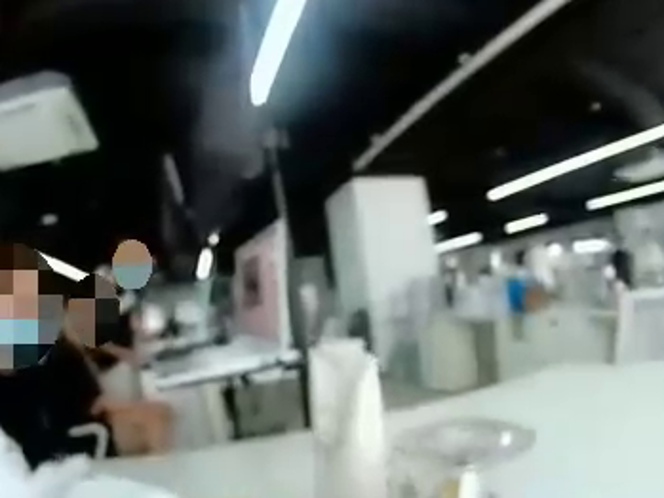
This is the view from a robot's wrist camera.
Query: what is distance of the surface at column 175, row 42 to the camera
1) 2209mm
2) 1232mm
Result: 1) 2209mm
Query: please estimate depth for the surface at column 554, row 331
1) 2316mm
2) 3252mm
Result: 1) 2316mm
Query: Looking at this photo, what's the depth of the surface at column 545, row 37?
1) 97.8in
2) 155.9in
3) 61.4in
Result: 1) 97.8in
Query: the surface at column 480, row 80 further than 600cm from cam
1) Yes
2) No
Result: 2) No
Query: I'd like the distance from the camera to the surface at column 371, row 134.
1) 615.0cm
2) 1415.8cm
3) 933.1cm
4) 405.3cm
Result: 4) 405.3cm
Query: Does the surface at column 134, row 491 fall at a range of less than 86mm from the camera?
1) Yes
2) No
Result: 2) No
